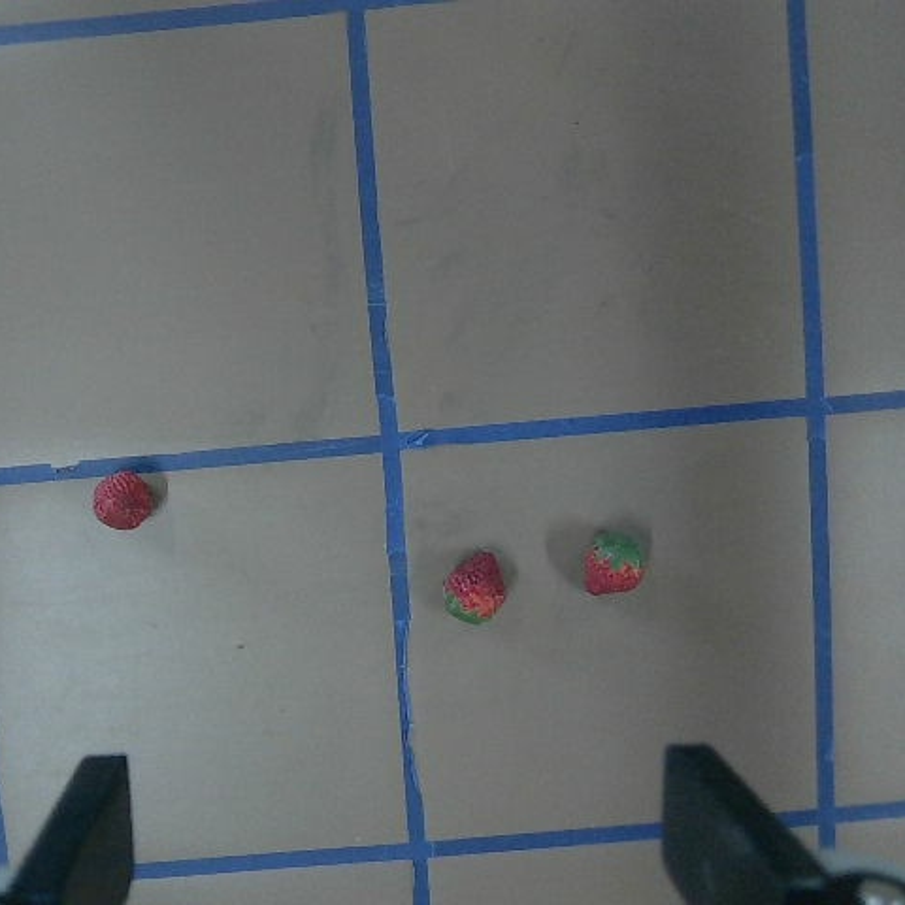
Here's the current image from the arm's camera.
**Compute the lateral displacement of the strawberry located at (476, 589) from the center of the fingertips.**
I'd say 65 millimeters right.

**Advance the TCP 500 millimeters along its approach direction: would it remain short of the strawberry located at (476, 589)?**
no

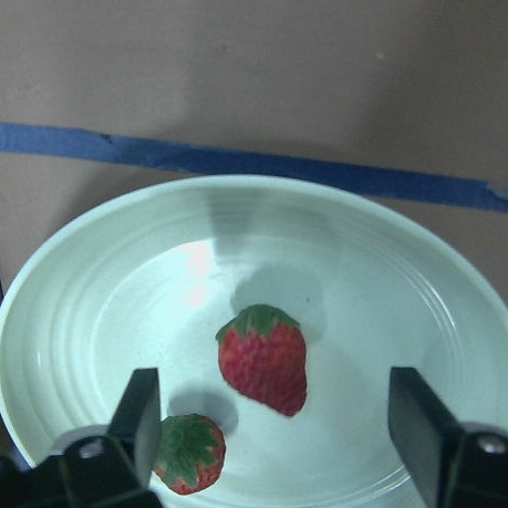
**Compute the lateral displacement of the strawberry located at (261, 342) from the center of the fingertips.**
I'd say 3 millimeters left.

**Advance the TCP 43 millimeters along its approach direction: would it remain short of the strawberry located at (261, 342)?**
no

